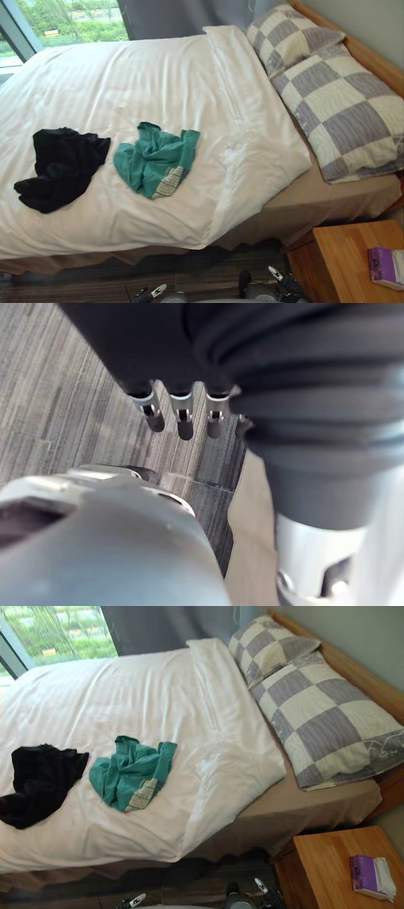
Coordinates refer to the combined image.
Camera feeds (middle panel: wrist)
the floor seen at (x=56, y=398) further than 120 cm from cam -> No.
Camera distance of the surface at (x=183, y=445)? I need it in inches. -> 25.7 in.
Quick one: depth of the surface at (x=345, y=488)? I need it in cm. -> 5.2 cm.
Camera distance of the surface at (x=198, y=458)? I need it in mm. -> 665 mm.
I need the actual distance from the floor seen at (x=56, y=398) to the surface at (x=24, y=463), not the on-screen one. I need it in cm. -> 20.9 cm.
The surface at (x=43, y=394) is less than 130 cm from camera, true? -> Yes.
